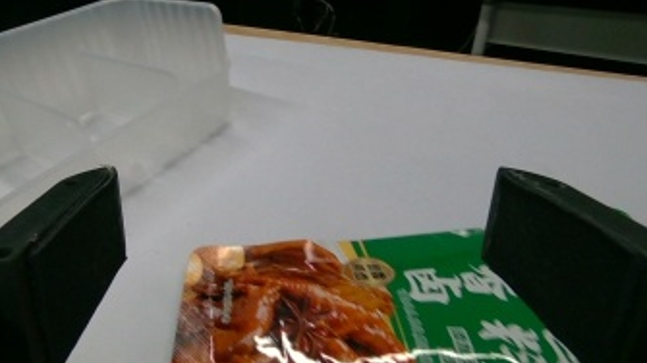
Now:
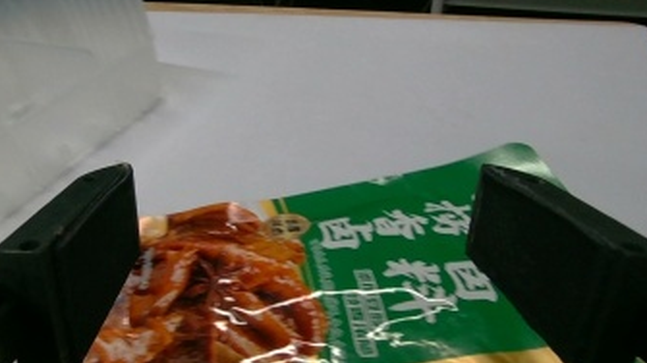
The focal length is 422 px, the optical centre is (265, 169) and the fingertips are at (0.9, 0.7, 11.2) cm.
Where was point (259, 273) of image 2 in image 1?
[348, 319]
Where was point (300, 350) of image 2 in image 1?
out of view
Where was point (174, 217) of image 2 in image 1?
[252, 249]
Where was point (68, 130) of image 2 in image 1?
[142, 148]
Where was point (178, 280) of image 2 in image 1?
[263, 318]
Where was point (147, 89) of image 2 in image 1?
[218, 114]
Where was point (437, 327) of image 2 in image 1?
out of view
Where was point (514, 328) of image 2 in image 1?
out of view
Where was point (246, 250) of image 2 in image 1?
[331, 293]
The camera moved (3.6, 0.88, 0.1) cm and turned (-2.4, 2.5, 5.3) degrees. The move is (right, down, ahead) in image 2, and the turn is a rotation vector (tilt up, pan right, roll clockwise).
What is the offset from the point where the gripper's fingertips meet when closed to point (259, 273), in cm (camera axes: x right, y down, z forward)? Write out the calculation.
Match in image 1: (348, 319)
Lens distortion: small
With the camera's turn undone = (348, 319) rotated by (2.4, -2.5, -5.3) degrees = (340, 291)
Disparity in x = 340 - 259 = 81 px
Pixels from centre = 340 - 265 = 75 px
Depth = (focal length · move right - pixels from centre · move ahead) / disparity = (422 · 3.6 - 75 · 0.1) / 81 = (1519.2 - 7.5) / 81 = 1511.7 / 81 = 18.7 cm
Right of the camera = (x - centre x) · depth / focal length = (259 - 265) · 18.7 / 422 = -0.3 cm
Down from the camera = (y - centre y) · depth / focal length = (273 - 169) · 18.7 / 422 = 4.6 cm
Offset = (right, down, depth) - fingertips = (-0.3, 4.6, 18.7) - (0.9, 0.7, 11.2) = (-1.2, 3.9, 7.5) cm
Between the fingers? no
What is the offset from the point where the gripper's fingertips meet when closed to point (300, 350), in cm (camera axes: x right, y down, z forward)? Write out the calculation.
Match in image 1: out of view, so can't triangulate
Depth by eye ≈ 15.8 cm
Right of the camera = (x - centre x) · depth / focal length = (300 - 265) · 15.8 / 422 = 1.3 cm
Down from the camera = (y - centre y) · depth / focal length = (350 - 169) · 15.8 / 422 = 6.8 cm
Offset = (right, down, depth) - fingertips = (1.3, 6.8, 15.8) - (0.9, 0.7, 11.2) = (0.4, 6.1, 4.6) cm
Between the fingers? no
